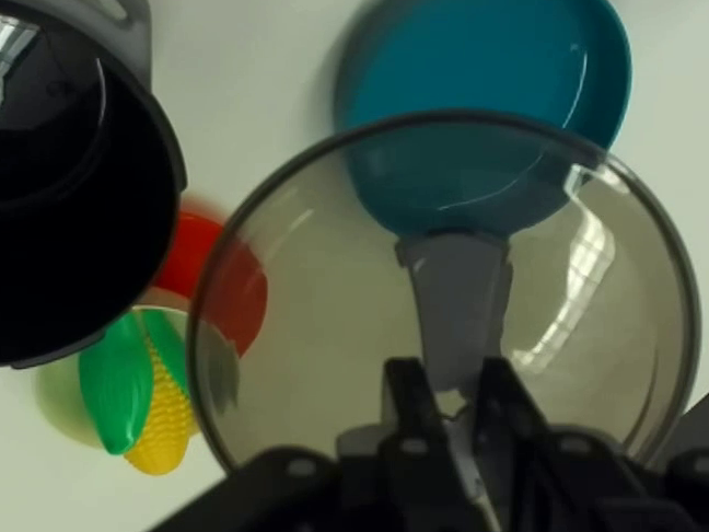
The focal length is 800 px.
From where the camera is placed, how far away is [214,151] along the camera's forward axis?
314 mm

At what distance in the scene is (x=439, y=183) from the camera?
180 millimetres

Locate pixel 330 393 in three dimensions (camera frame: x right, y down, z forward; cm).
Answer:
(-0.6, 3.0, 18.7)

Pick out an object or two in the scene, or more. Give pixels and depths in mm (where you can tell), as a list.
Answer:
- toy corn (164, 423): 312 mm
- teal frying pan (509, 49): 322 mm
- smoky glass lid (362, 300)

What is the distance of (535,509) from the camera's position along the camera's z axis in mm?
130

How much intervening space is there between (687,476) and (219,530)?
6.9cm

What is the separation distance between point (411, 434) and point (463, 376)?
0.038 meters

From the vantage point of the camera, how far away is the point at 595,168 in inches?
7.13

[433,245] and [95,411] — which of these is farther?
[95,411]

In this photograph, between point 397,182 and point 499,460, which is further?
point 397,182

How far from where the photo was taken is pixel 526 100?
0.337 metres

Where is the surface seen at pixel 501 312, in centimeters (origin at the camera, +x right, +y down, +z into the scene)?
(3.2, 1.0, 17.8)

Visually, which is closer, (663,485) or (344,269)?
(663,485)

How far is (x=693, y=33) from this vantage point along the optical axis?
353mm

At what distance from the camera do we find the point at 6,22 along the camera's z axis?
0.264 metres

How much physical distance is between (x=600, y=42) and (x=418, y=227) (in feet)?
0.575

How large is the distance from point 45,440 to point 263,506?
0.300 meters

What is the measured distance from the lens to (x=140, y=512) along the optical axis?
416 mm
